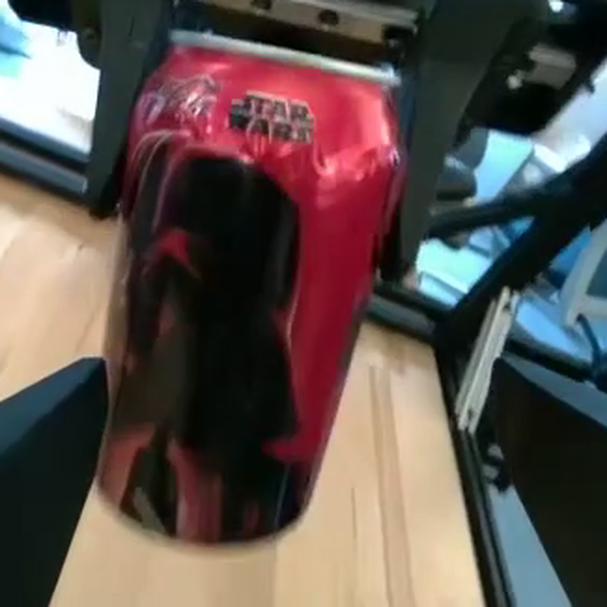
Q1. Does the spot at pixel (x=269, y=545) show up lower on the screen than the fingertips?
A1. Yes.

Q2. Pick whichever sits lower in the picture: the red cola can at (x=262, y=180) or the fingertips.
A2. In the picture, the fingertips appear lower than the red cola can at (x=262, y=180).

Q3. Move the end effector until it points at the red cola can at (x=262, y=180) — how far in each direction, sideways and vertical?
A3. Translate 6 millimetres left and 35 millimetres up.

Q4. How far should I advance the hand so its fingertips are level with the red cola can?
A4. Something like 9 millimetres.

